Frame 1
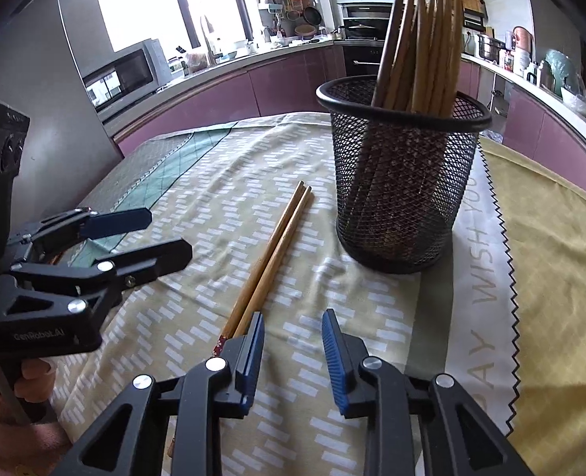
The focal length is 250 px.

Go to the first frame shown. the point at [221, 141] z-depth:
13 inches.
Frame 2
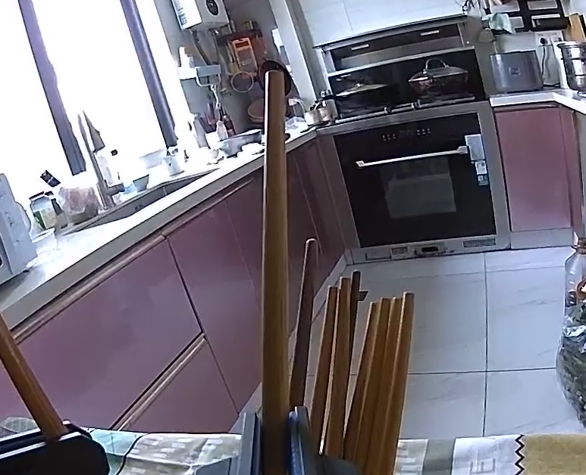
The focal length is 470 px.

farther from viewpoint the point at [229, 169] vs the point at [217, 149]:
The point at [217, 149].
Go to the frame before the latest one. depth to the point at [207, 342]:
5 inches.
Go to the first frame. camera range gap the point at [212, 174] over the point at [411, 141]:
7 inches.
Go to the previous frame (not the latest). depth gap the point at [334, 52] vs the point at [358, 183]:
64 inches.
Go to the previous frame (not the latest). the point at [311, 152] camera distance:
10 inches.
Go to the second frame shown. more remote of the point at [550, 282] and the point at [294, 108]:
The point at [294, 108].
